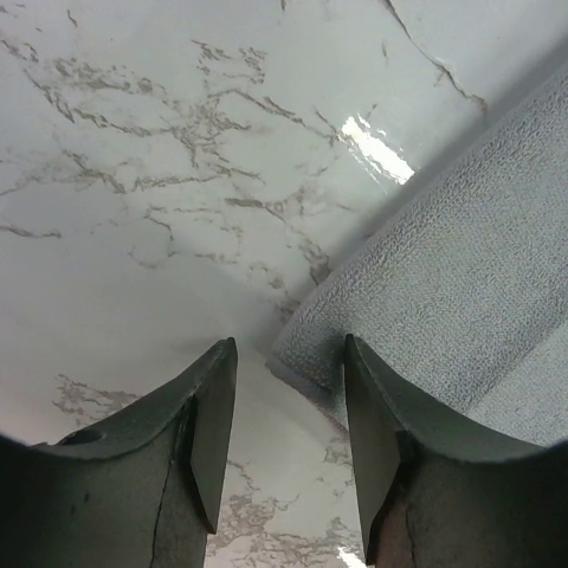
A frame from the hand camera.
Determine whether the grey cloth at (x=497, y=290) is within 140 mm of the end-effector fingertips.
Yes.

